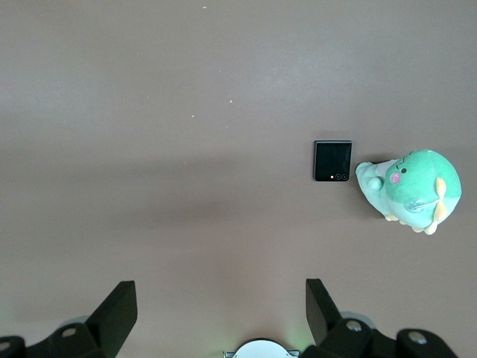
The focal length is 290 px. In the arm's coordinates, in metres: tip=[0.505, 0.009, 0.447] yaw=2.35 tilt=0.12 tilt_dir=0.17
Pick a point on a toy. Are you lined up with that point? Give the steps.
Toy: at (414, 189)
Spot straight below the gripper: (247, 163)
Offset right in the picture ≈ 0.255 m
Offset up in the picture ≈ -0.013 m
Picture right, in the arm's axes = (cos(yaw), sin(yaw)) = (cos(2.35), sin(2.35)) = (-0.703, 0.711)
Picture up, in the arm's axes = (-sin(yaw), cos(yaw)) = (-0.711, -0.703)
Move = offset right · picture right + offset up · picture up = 0.255 · (-0.703, 0.711) + (-0.013) · (-0.711, -0.703) = (-0.170, 0.190) m
Goal = tip + move = (0.505, 0.009) + (-0.170, 0.190) = (0.335, 0.199) m
Length of the move = √((-0.170)² + 0.190²) = 0.255 m
Lined up (within 0.02 m)? 0.255 ≥ 0.02, so no
